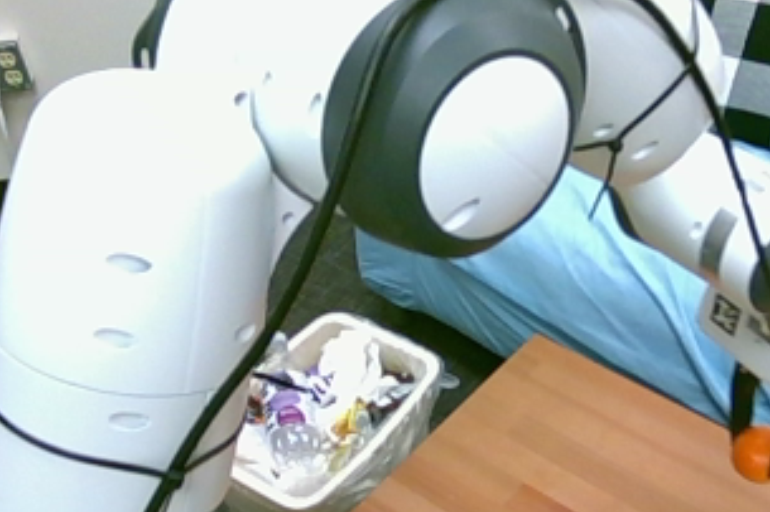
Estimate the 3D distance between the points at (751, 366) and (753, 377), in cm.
1.0
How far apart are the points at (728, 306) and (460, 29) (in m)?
0.599
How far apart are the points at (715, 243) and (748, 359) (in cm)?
21.6
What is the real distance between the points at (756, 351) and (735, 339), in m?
0.026
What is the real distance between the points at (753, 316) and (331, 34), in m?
0.591
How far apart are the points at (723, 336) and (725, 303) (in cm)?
3.3
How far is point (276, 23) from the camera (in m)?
0.397
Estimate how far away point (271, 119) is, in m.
0.411
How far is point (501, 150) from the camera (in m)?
0.367
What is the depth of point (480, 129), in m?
0.361
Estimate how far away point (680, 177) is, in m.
0.733
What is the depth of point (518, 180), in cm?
38.0
